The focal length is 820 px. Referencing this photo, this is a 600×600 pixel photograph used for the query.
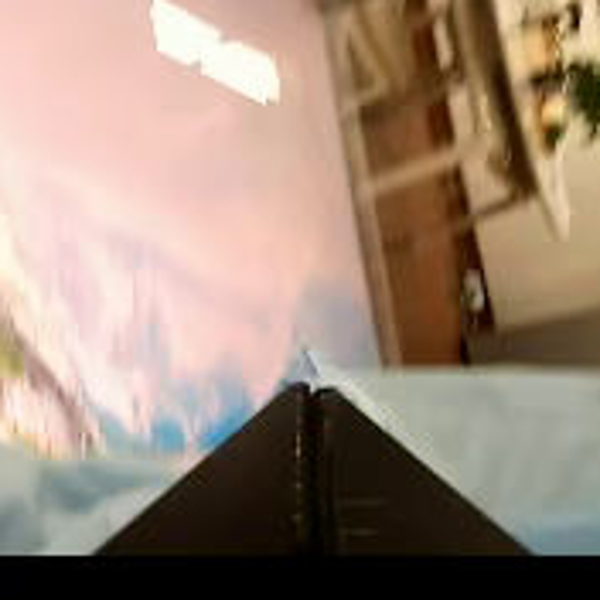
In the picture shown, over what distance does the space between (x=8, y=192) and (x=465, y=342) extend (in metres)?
3.418

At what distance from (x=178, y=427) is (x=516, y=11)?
7.842 ft

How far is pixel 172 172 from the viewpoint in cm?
68.2

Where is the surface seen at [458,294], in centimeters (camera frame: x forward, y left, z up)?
(383.9, -73.8, 2.4)

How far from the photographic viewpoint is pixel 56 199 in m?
0.541

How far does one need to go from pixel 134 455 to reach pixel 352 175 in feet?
2.083

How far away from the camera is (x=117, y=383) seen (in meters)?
0.554

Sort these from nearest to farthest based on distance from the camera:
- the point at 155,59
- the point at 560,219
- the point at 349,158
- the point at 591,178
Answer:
the point at 155,59
the point at 349,158
the point at 560,219
the point at 591,178

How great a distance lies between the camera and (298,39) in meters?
1.028

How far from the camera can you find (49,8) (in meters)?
0.576

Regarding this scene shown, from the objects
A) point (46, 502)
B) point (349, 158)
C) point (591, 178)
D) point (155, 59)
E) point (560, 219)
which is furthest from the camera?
point (591, 178)

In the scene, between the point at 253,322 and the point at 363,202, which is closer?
the point at 253,322

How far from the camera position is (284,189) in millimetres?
886

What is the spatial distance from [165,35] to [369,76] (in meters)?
1.675

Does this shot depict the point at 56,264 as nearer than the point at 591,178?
Yes

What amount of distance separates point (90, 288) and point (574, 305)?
3.938m

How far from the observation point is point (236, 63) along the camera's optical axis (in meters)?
0.851

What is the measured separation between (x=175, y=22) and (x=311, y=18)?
394mm

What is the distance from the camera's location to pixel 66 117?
1.868 ft

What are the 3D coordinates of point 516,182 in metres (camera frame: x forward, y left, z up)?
(2.561, -0.674, 0.367)

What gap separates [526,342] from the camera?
12.160ft

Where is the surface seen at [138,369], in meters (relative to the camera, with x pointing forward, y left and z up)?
(0.578, 0.115, -0.050)
